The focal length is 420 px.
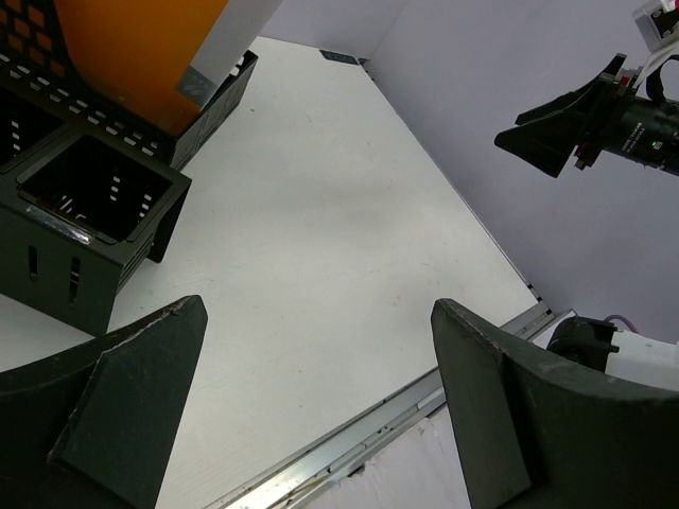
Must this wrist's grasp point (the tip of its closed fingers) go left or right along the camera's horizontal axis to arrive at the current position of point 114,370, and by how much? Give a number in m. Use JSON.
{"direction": "left", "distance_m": 0.042}

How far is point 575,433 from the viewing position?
0.061m

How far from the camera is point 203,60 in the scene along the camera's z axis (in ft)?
1.384

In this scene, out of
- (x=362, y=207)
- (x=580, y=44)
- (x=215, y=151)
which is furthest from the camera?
(x=580, y=44)

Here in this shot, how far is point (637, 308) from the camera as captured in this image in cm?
73.0

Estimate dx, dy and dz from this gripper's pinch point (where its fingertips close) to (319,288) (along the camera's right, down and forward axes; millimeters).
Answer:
(-9, 22, 384)

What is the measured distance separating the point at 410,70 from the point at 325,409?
820 millimetres

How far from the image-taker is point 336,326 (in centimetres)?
51.5

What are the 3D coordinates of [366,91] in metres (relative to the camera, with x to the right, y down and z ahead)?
(0.078, -0.369, 0.918)

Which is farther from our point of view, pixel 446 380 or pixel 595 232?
pixel 595 232

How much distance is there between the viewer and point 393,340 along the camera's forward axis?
54.7 cm

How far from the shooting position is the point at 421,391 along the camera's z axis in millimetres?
526

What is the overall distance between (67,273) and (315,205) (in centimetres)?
37.0

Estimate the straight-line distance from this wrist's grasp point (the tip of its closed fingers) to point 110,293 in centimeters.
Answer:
22.8

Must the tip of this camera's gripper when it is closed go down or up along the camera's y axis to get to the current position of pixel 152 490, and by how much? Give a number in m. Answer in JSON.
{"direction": "down", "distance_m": 0.045}

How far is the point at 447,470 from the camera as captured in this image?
0.473 metres

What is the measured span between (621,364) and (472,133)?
56.4cm

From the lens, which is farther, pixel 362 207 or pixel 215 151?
pixel 362 207

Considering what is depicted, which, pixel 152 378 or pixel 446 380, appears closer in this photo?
pixel 152 378

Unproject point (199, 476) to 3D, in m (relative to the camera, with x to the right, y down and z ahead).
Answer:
(-0.112, 0.186, 0.351)

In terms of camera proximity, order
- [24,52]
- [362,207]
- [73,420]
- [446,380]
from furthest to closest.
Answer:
[362,207], [24,52], [446,380], [73,420]

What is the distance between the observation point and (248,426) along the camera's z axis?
394mm

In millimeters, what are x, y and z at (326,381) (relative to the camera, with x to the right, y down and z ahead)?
(-6, 137, 464)

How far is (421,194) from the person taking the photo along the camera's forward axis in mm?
789

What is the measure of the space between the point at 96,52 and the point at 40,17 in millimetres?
56

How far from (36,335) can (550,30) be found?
901mm

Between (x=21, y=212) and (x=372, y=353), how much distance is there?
0.386 metres
